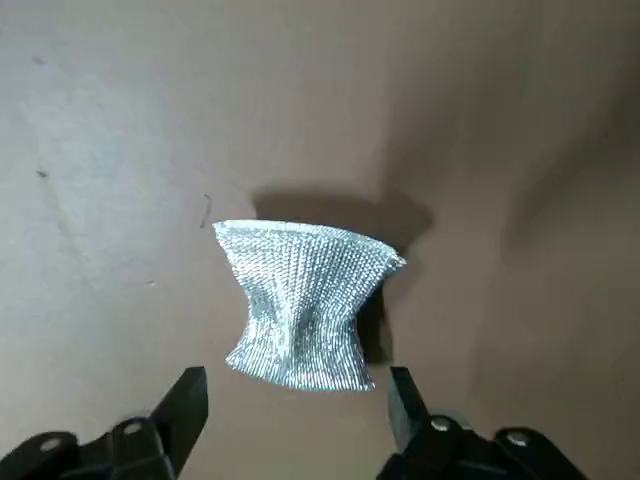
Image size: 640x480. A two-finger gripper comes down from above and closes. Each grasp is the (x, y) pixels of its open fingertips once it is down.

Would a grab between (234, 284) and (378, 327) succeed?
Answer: Yes

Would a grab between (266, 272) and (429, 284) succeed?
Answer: No

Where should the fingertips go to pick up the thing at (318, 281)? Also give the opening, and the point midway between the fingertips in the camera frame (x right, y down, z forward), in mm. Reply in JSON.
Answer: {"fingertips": [[230, 289], [380, 306]], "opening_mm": 86, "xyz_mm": [-9, 32, 220]}

